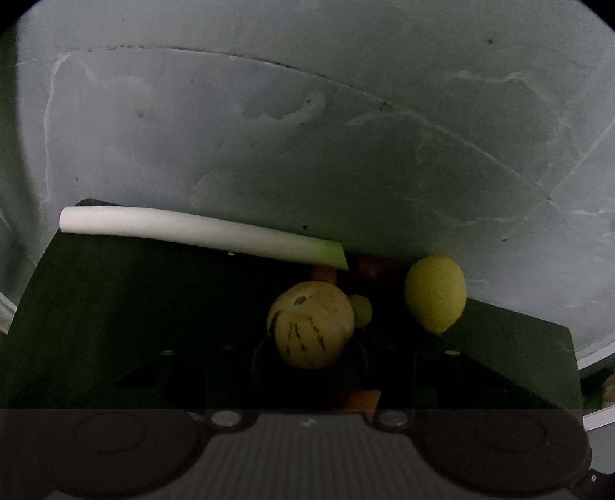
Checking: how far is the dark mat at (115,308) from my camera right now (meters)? The depth is 0.161 m.
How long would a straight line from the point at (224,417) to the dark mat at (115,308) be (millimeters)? Somewhere around 156 mm.
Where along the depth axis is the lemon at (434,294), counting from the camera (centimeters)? Around 20.3 cm.
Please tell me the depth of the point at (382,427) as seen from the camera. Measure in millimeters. 56 mm.
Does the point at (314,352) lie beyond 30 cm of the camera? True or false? False.
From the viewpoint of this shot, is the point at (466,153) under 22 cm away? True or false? True.
